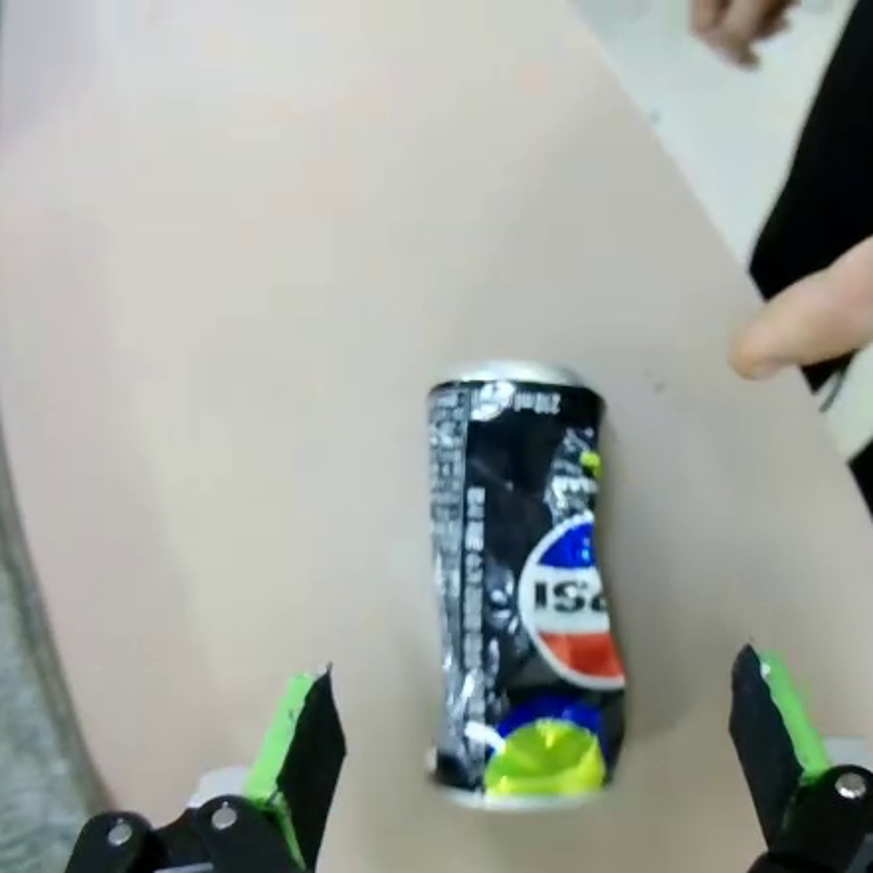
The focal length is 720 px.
- the dark printed can maximum length: 11 cm
- the dark printed can grasp width: 4 cm
